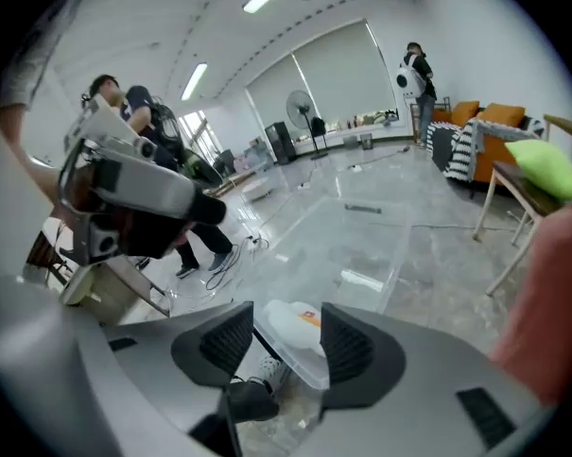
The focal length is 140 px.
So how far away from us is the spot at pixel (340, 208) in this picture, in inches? ~26.3 inches.
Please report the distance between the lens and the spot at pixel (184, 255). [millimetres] ~1121 millimetres.
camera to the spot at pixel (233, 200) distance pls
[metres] ~2.733 metres.
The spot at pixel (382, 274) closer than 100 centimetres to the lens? Yep.
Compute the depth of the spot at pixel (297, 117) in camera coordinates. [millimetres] ~2579 millimetres.
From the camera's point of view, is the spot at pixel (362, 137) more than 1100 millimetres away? Yep.
